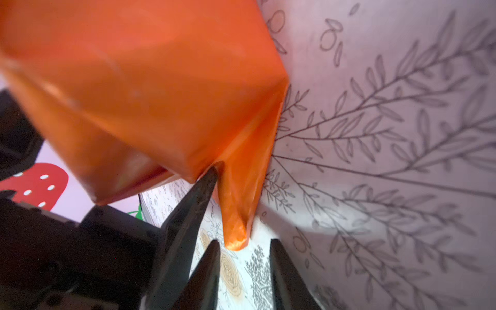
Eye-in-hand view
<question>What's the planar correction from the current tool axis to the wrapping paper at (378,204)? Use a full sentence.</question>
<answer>Pointing the fingers straight at the wrapping paper at (378,204) calls for a shift of 4.4 centimeters right and 4.7 centimeters up.</answer>
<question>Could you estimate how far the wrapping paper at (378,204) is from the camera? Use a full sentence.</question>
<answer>The range from the camera to the wrapping paper at (378,204) is 5.8 centimeters.</answer>
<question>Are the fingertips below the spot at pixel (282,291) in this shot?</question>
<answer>No.</answer>
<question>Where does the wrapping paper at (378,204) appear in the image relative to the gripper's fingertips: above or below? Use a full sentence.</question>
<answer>In the image, the wrapping paper at (378,204) is above the gripper's fingertips.</answer>
